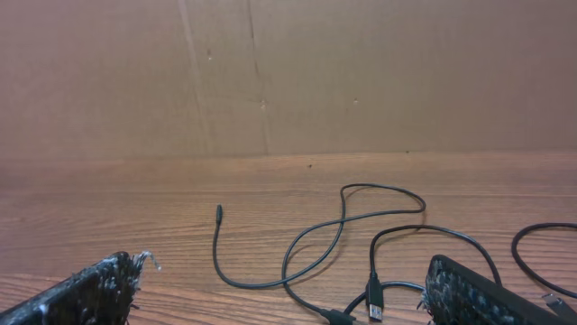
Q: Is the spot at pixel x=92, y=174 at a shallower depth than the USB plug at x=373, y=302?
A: no
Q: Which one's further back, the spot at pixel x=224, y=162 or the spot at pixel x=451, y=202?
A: The spot at pixel x=224, y=162 is farther.
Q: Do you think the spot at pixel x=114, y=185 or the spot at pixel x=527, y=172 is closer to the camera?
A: The closer one is the spot at pixel x=527, y=172.
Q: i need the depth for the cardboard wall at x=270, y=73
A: It's roughly 59.3 cm from the lens.
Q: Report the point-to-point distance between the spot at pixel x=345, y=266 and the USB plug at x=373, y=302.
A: About 6.1 cm, straight-line.
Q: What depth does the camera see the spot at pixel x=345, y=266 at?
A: The depth is 33.8 cm.
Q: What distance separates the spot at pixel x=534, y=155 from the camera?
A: Looks like 52.9 cm.
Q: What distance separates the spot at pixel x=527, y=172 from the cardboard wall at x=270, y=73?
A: That's roughly 48.8 cm.
